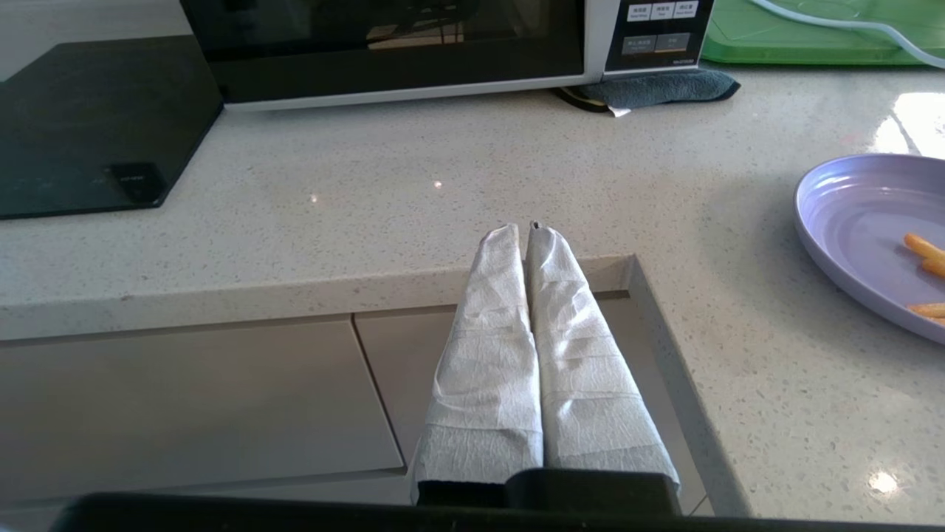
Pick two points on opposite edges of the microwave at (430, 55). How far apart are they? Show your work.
Actual span ≈ 48.1 cm
Endpoints: (204, 55), (699, 55)
Span in the image = 699 - 204 = 495 px
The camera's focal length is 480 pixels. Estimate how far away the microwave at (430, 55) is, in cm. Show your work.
Distance from the camera = focal length × actual span / span in the image = 480 × 48.1 / 495 = 46.6 cm
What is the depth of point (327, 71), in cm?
45.6
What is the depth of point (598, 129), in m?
0.474
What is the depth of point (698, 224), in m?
0.369
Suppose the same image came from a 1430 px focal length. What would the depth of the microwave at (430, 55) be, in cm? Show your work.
Distance from the camera = focal length × actual span / span in the image = 1430 × 48.1 / 495 = 139.0 cm
